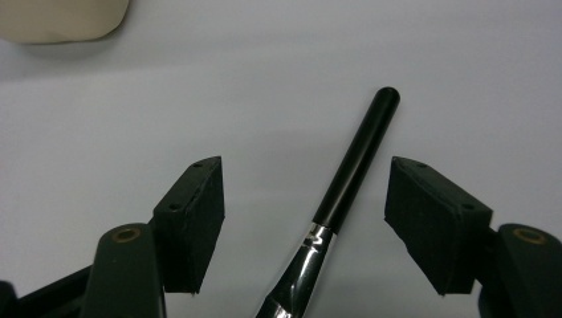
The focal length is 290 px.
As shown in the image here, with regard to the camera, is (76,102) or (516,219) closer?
(516,219)

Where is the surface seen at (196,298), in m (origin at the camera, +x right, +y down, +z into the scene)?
(-0.034, 0.058, 0.118)

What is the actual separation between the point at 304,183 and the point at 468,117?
8.5 centimetres

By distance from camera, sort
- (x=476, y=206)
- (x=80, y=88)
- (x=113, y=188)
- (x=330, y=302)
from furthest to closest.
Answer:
(x=80, y=88), (x=113, y=188), (x=330, y=302), (x=476, y=206)

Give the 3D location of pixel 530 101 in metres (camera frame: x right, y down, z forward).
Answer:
(0.120, -0.027, 0.137)

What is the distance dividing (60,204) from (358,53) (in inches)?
6.57

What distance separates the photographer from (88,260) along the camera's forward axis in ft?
0.416

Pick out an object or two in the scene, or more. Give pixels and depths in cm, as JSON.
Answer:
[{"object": "brush", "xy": [345, 192], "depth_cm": 12.1}, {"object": "cream cup", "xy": [62, 20], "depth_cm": 14.8}, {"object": "white table", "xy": [279, 100], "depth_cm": 14.7}]

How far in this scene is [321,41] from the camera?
6.20 inches

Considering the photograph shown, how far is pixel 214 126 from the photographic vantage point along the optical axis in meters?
0.145

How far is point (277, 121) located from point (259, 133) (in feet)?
0.036

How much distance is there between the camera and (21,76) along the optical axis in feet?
0.540

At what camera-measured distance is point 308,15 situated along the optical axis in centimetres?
16.4

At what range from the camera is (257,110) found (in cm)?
14.6

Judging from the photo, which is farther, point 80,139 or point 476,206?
point 80,139

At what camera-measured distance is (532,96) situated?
0.138 metres

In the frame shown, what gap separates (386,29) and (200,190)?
138mm

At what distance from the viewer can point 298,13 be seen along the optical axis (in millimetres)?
165
